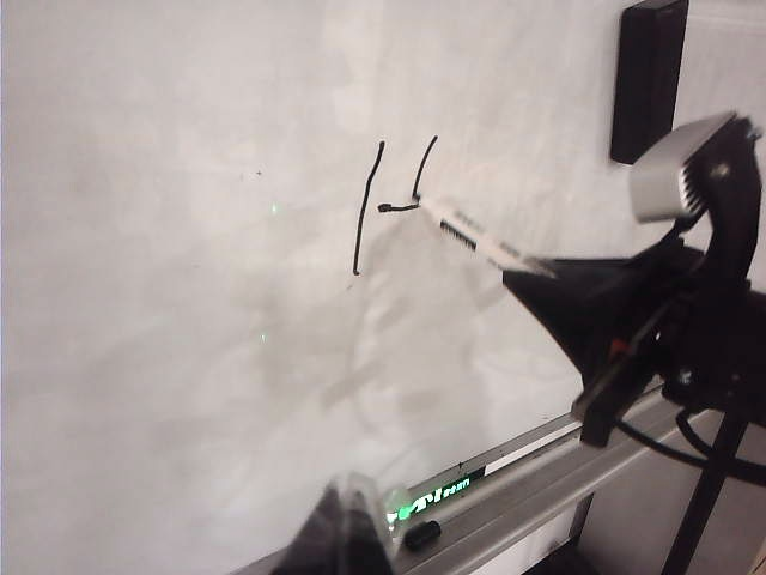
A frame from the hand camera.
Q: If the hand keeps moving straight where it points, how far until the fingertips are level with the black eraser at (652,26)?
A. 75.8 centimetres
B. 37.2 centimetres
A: B
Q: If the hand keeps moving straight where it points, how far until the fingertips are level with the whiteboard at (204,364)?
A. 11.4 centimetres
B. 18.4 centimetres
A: B
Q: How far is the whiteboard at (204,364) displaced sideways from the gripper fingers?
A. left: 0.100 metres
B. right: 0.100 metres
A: A
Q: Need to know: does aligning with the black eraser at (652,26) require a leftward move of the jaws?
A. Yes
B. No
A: B
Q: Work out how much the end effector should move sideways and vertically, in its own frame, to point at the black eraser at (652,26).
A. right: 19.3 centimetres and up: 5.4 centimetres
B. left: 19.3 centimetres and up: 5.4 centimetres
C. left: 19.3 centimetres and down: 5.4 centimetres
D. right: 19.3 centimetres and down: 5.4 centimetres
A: A
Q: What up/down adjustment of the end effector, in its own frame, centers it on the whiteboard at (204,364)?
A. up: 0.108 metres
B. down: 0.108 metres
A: B
